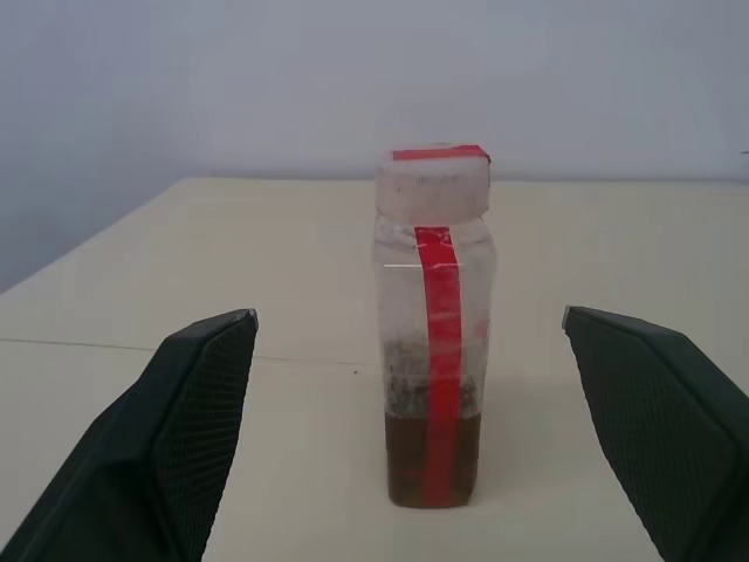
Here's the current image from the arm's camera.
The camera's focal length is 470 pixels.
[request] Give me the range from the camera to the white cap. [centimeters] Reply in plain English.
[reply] It's about 14.5cm away.
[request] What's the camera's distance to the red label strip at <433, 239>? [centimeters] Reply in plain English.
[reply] It's about 15.2cm away.
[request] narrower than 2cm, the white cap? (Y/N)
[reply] N.
